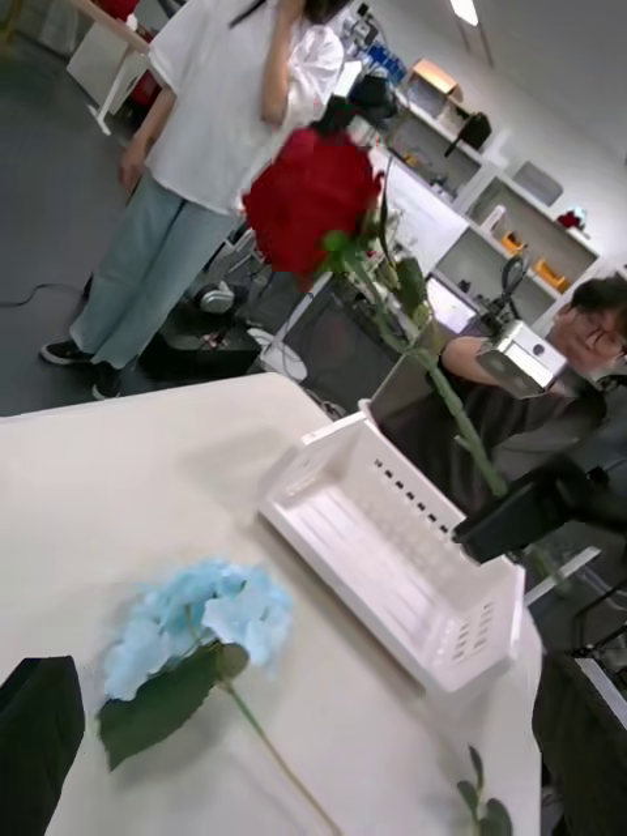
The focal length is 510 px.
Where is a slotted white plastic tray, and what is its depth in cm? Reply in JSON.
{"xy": [392, 549], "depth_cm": 82.5}
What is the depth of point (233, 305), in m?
2.509
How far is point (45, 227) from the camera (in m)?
2.514
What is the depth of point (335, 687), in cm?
54.7
